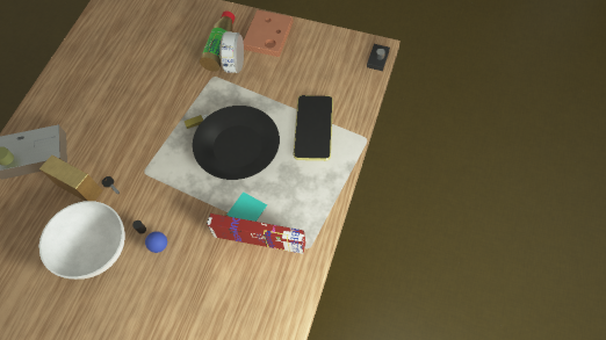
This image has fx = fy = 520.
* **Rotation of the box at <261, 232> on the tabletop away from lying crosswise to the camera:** 13 degrees
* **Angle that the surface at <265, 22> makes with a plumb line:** 88 degrees
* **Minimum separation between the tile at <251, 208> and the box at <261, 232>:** 1 cm
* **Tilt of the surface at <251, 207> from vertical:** 90 degrees
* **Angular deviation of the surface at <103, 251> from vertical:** 88 degrees
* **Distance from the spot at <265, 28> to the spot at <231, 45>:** 14 cm
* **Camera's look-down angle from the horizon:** 61 degrees
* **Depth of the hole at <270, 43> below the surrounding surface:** 1 cm
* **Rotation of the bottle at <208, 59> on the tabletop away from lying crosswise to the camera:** 77 degrees
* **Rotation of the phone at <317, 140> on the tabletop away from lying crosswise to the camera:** 86 degrees
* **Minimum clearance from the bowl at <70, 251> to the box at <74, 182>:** 2 cm
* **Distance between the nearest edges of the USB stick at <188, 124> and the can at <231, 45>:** 11 cm
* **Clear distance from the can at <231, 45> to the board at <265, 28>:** 1 cm
